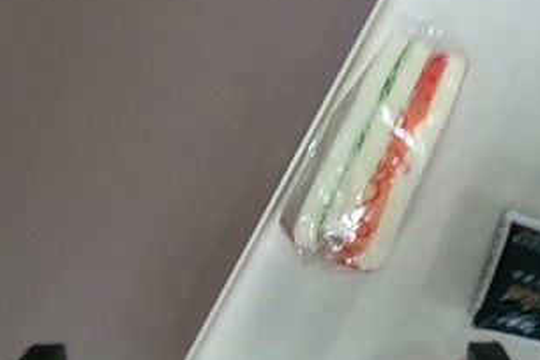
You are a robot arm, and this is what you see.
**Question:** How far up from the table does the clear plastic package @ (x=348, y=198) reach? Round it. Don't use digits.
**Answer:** Eleven centimetres.

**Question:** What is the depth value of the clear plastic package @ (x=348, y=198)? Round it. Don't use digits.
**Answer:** Thirty-three centimetres.

